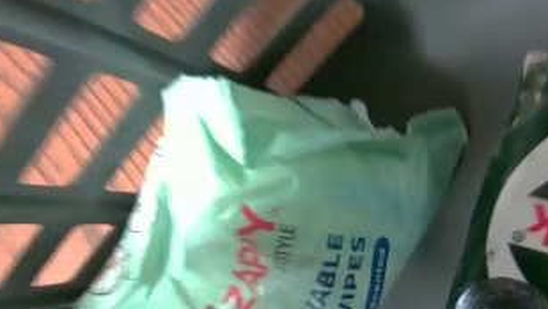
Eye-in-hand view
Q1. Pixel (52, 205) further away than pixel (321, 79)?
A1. No

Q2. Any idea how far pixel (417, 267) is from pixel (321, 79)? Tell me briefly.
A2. ~5 cm

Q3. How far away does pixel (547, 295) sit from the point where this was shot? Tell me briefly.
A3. Close to 12 cm.

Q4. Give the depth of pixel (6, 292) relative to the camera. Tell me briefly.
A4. 12 cm or so.

